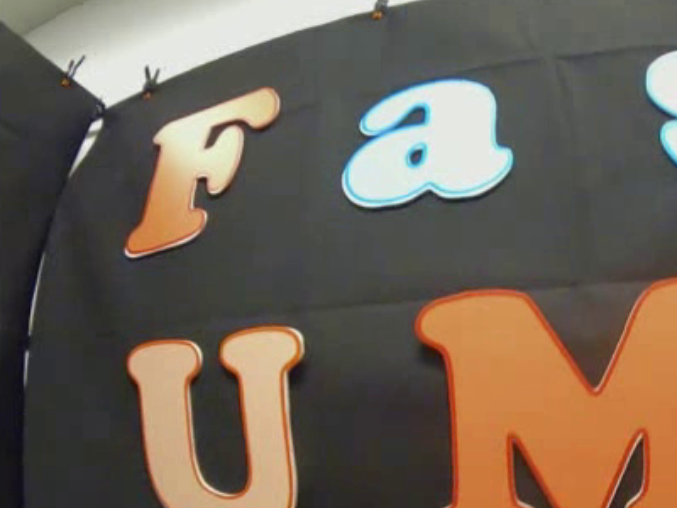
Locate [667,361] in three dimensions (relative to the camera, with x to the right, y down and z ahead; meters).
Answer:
(0.319, 0.113, 0.448)

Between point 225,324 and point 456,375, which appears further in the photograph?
point 225,324

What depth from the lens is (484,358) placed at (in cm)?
53.8

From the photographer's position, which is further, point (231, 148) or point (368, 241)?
point (231, 148)

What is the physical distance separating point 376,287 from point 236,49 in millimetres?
724

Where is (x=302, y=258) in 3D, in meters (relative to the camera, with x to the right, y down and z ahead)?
(-0.047, 0.005, 0.697)

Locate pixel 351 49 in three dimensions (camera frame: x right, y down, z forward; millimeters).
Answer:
(-3, -379, 839)

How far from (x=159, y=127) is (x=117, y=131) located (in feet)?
0.479

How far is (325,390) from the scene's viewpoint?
61.5cm

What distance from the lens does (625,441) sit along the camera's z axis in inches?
17.48

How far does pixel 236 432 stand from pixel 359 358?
213 millimetres

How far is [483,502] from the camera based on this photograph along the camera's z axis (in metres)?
0.490

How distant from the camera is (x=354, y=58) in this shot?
0.827 metres

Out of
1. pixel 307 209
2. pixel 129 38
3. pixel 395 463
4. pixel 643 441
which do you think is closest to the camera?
pixel 643 441

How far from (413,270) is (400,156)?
0.596 feet

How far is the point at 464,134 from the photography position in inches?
26.19

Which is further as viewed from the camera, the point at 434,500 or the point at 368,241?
the point at 368,241

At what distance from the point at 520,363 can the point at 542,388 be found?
0.038 m

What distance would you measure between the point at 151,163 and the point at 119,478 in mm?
599

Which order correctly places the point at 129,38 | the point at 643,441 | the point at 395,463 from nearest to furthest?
the point at 643,441 → the point at 395,463 → the point at 129,38

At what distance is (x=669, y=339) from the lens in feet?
1.488

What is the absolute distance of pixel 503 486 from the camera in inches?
19.15

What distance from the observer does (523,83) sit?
2.194ft
